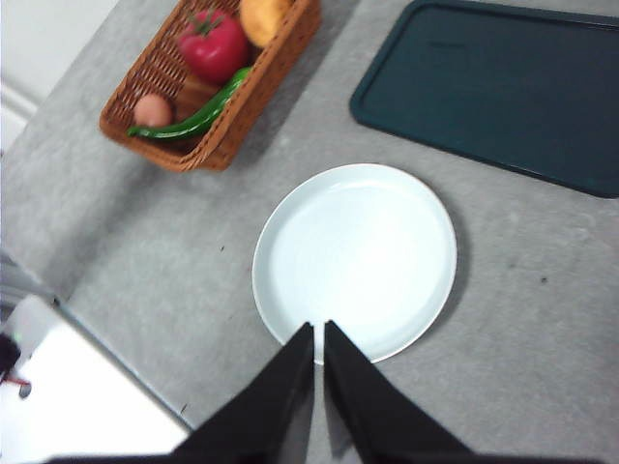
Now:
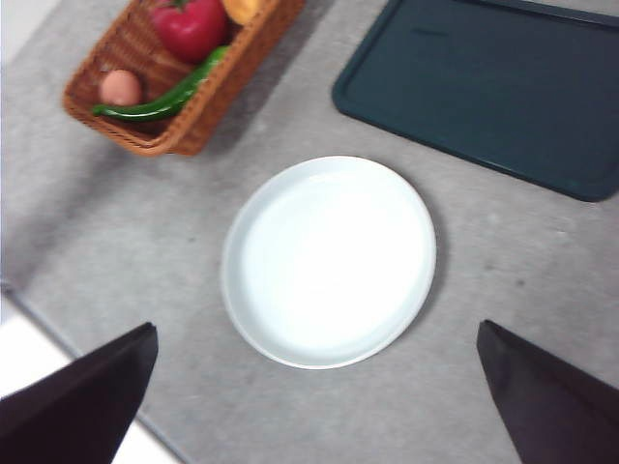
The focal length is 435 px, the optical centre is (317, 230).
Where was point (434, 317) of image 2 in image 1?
[459, 315]
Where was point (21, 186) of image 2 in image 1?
[63, 205]
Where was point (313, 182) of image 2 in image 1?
[336, 190]
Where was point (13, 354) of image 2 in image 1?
[58, 362]
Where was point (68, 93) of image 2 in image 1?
[104, 117]
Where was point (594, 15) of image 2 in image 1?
[605, 17]
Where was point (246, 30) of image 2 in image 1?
[266, 51]
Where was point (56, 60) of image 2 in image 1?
[92, 87]
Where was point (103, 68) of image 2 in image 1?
[135, 93]
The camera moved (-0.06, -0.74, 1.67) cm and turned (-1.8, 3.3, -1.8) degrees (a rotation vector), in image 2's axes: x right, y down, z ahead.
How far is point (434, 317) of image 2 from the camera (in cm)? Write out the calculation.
Same point in image 1: (459, 315)
Lens distortion: small
With the camera's turn undone = (459, 315) rotated by (1.8, -3.3, 1.8) degrees = (429, 304)
Disparity in y = 304 - 317 = -13 px
Pixels from centre = 304 - 230 = 74 px
Depth = (focal length * move down - pixels from centre * move ahead) / disparity = (435 * (-0.74) - 74 * 1.67) / (-13) = (-321.9 - 123.58) / (-13) = -445.48 / (-13) = 34.3 cm
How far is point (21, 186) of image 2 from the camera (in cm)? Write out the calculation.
Same point in image 1: (63, 205)
Lens distortion: small
With the camera's turn undone = (63, 205) rotated by (1.8, -3.3, 1.8) degrees = (29, 181)
Disparity in x = 29 - 21 = 8 px, too small to triangulate
Estimated depth ≈ 56.7 cm
